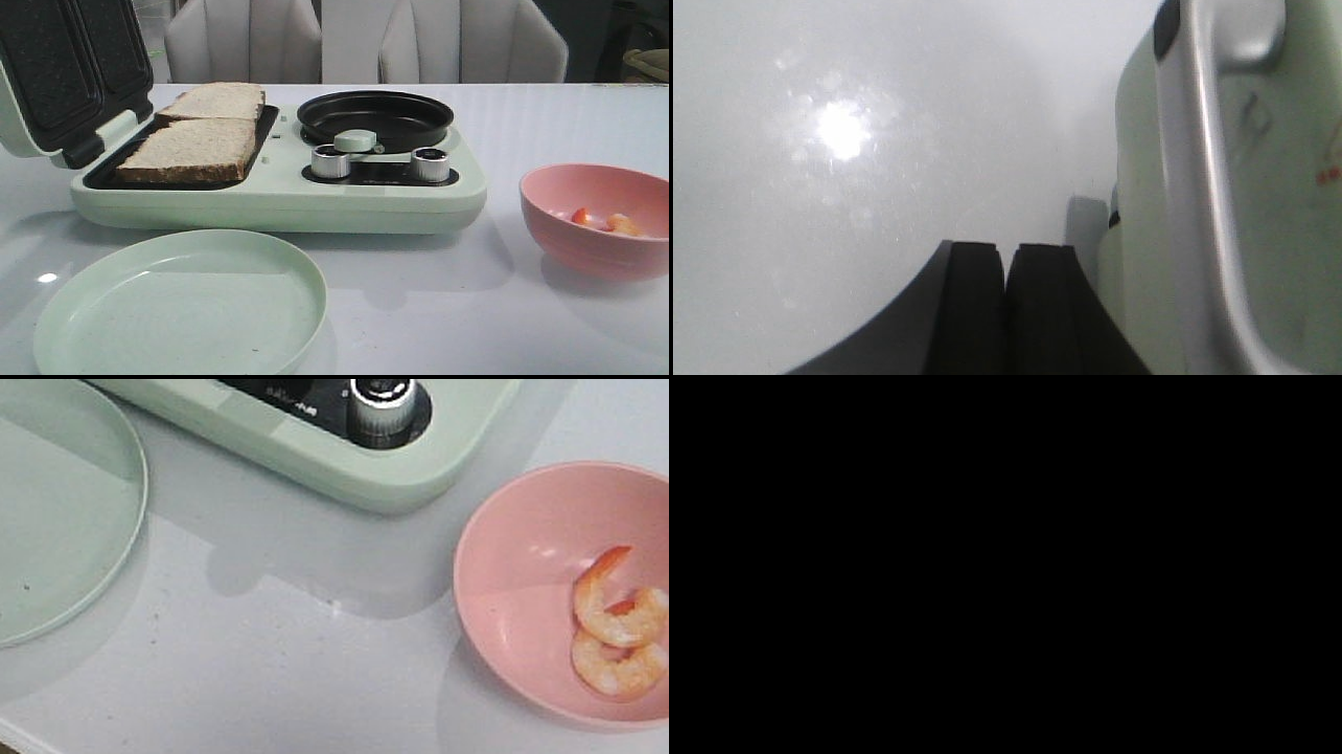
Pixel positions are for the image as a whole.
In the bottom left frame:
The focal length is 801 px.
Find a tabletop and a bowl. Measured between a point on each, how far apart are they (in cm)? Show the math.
Tabletop: pixel (320, 738), depth ≈ 39.6 cm
Bowl: pixel (518, 572), depth ≈ 40.7 cm
Offset across the image ≈ 13.0 cm
Depth offset = 40.7 - 39.6 = 1.1 cm
Straight-line distance = sqrt(offset across the image^2 + depth offset^2) = sqrt(13.0^2 + 1.1^2) = 13.0 cm
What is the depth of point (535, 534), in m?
0.40
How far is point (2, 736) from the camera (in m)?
0.40
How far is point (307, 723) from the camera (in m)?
0.40
